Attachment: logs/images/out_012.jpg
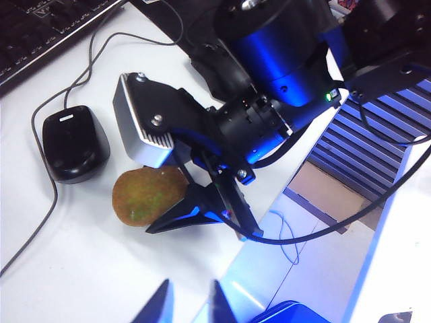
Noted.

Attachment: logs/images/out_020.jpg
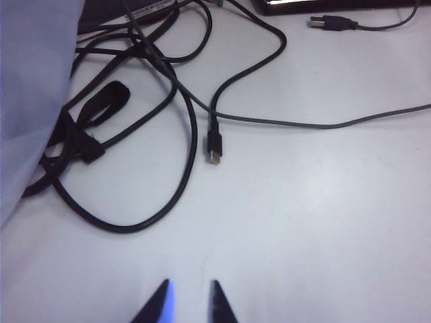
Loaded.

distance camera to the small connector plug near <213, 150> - 0.192 m
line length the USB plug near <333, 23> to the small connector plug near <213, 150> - 0.192 m
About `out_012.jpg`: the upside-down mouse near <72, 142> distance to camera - 0.297 m
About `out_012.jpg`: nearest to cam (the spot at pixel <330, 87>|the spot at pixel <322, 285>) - the spot at pixel <330, 87>
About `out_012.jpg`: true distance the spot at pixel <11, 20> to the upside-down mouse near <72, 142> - 0.208 m
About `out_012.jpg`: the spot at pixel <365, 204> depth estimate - 1.210 m
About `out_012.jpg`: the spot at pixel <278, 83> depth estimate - 0.205 m
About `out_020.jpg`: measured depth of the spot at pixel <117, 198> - 0.176 m
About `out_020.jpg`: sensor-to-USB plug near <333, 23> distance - 0.289 m
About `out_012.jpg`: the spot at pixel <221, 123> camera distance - 0.241 m
